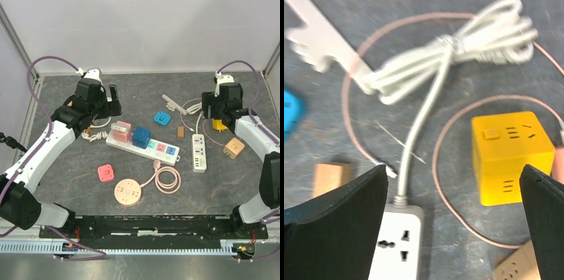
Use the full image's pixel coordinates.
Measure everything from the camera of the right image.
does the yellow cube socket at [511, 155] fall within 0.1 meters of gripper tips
Yes
